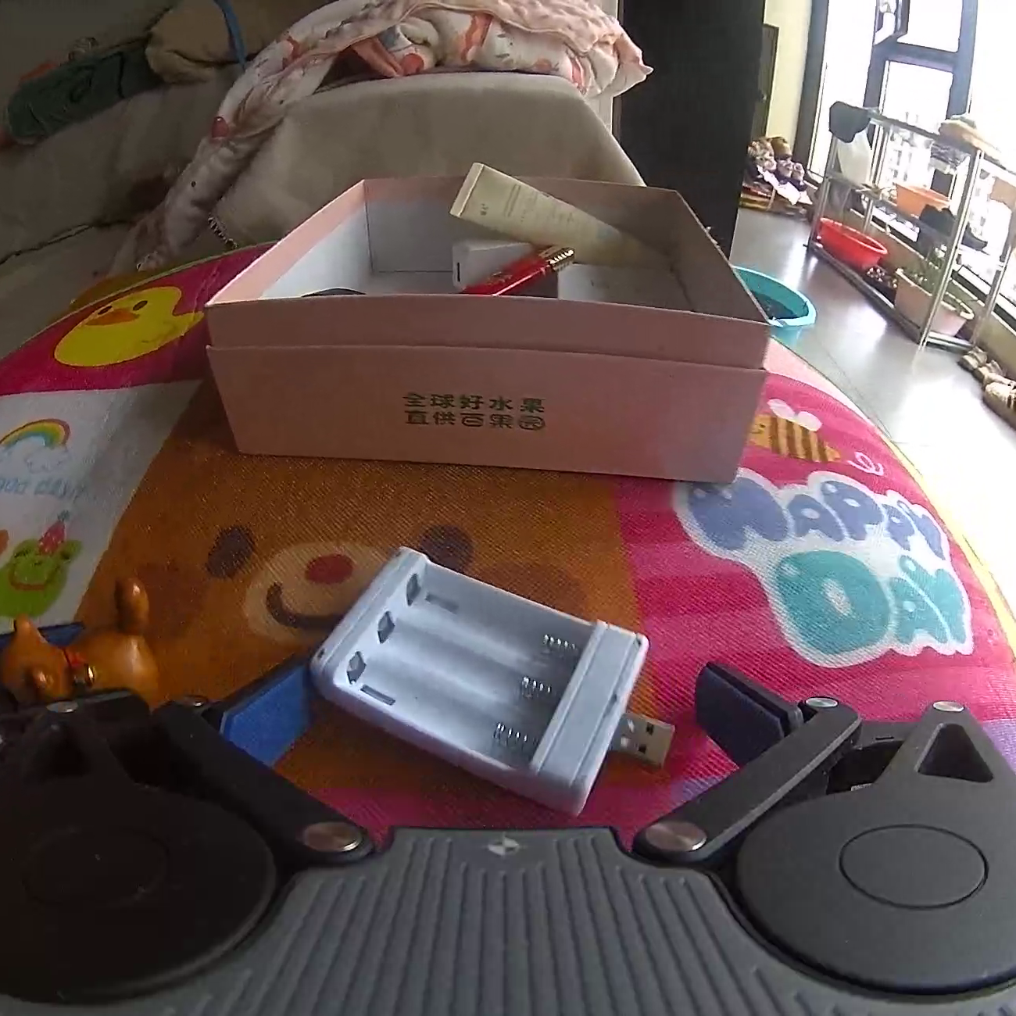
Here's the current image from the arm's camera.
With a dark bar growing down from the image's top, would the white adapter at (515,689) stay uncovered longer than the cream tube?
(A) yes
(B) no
(A) yes
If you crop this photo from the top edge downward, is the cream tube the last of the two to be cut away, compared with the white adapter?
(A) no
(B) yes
(A) no
